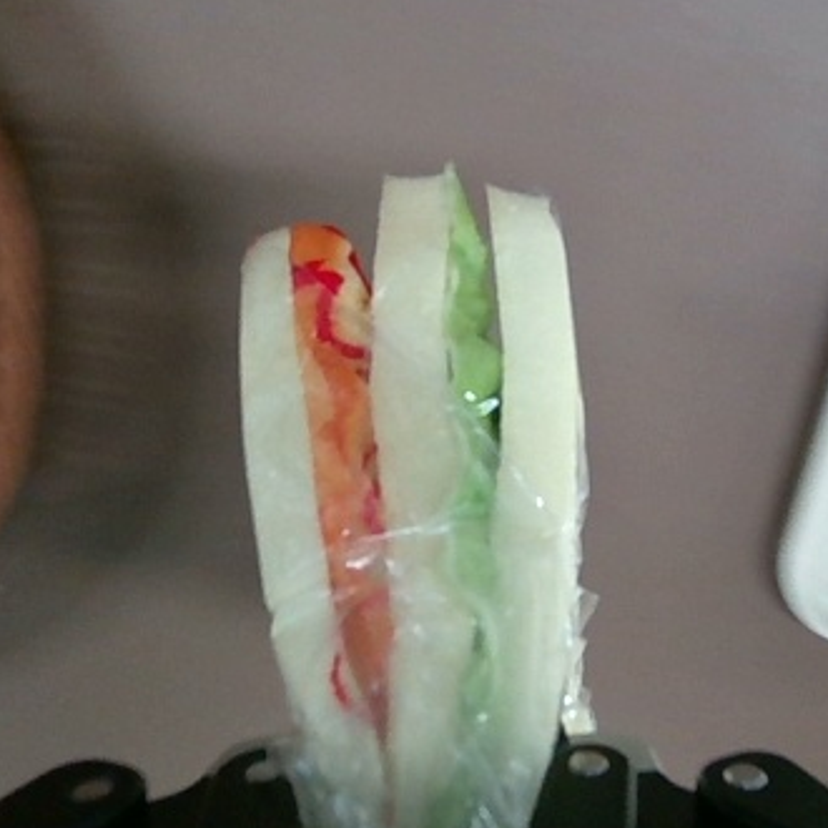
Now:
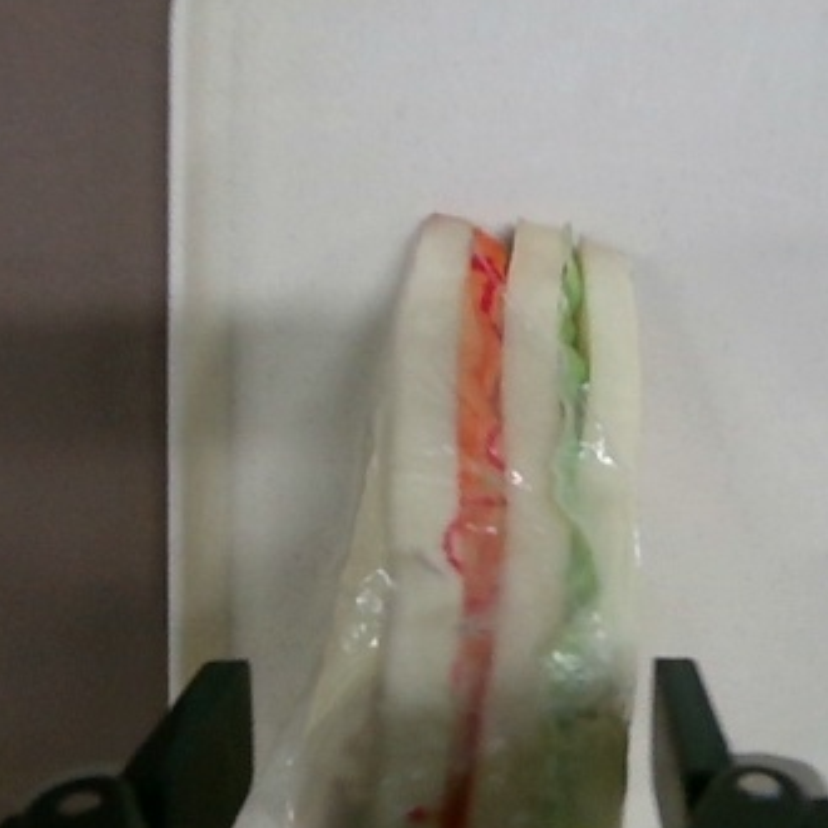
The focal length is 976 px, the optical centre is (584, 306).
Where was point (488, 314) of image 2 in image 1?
moved
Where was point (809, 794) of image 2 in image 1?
on the gripper
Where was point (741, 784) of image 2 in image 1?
on the gripper
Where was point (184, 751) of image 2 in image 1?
on the gripper
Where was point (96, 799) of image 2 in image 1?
on the gripper
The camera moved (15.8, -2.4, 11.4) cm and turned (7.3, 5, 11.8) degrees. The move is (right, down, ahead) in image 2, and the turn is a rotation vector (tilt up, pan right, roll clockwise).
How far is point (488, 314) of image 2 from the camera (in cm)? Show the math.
Same point in image 1: it moved, so can't triangulate
Depth by eye ≈ 19.4 cm
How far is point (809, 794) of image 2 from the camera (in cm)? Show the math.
Same point in image 1: it moves with the camera, so can't triangulate
Depth by eye ≈ 11.1 cm
